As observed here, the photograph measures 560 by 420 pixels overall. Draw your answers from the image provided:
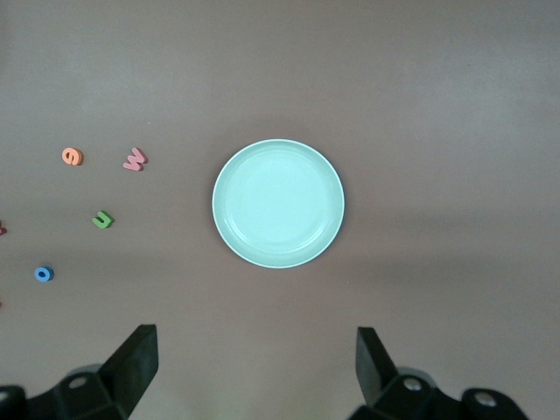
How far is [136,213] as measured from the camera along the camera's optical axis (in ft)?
1.766

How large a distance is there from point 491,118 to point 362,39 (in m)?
0.226

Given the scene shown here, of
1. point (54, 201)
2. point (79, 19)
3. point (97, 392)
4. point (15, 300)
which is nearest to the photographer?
point (97, 392)

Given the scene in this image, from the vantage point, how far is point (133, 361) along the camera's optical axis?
0.411ft

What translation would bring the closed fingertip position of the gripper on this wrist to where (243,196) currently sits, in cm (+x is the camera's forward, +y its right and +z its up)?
(36.0, -4.9, 8.3)

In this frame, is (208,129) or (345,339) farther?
(345,339)

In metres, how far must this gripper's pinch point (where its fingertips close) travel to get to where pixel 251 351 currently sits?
0.465

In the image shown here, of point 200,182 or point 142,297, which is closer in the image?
point 200,182

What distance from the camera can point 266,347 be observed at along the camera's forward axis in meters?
0.586

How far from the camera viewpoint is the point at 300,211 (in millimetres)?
530

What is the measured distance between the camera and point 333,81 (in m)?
0.494

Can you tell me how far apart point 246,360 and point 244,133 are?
0.387 m

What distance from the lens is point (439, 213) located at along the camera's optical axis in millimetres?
533

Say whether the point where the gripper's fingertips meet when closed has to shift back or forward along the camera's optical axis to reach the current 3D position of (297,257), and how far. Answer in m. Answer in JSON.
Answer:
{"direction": "forward", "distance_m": 0.370}

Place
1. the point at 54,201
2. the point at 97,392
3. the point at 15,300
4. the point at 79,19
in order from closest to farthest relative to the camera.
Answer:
the point at 97,392 → the point at 79,19 → the point at 54,201 → the point at 15,300

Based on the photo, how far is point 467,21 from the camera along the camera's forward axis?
476mm

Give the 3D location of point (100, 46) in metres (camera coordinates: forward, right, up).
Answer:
(0.486, -0.264, 0.239)

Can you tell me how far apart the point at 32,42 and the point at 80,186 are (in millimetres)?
215

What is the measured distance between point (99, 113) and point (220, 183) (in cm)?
21.1

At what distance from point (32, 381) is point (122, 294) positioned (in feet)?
0.815

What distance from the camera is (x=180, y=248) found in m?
0.550

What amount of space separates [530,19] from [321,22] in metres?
0.295

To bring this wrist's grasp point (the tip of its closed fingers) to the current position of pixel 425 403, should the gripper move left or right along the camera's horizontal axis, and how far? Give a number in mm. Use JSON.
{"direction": "right", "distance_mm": 52}

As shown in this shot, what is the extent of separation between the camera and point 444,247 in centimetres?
54.5

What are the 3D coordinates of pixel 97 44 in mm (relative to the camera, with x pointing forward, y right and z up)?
(485, -267, 242)

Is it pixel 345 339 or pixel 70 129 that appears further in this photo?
pixel 345 339

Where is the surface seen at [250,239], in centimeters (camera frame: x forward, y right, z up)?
(53.7, -5.0, -4.4)
